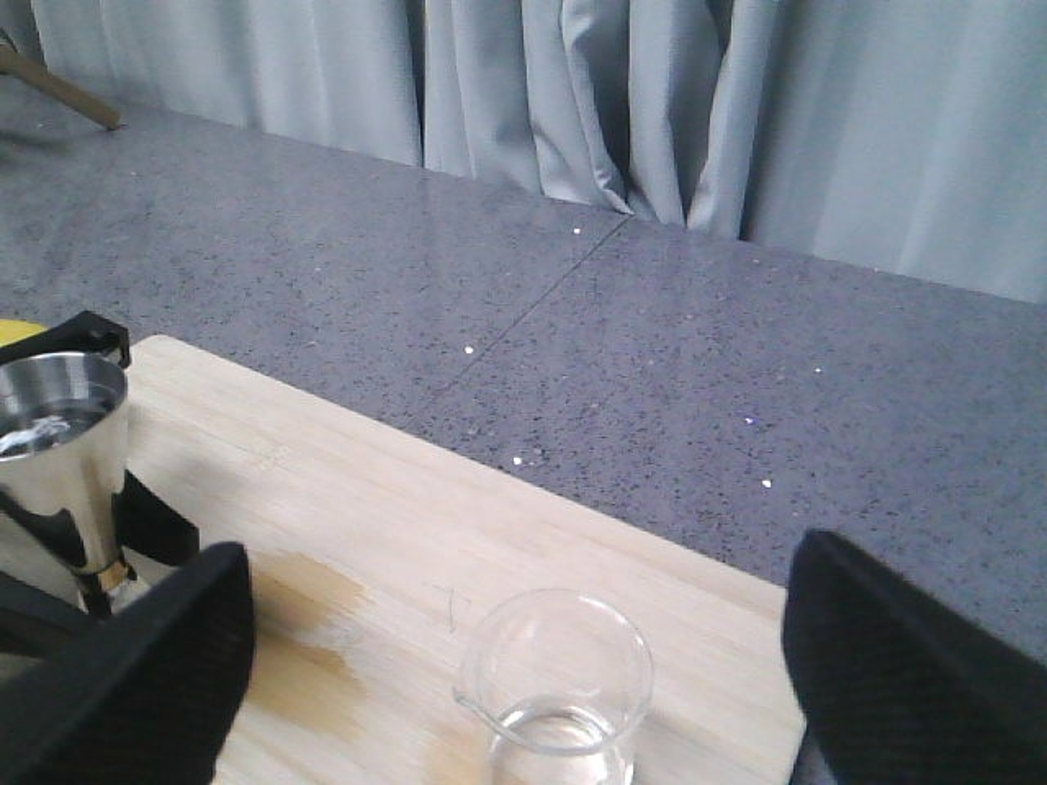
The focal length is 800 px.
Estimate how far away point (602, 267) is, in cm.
56.5
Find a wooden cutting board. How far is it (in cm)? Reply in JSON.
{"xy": [383, 540], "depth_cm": 32.8}
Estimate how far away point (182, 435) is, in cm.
38.0
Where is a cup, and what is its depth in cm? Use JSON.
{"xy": [62, 399], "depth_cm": 22.5}
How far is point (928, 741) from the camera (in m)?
0.081
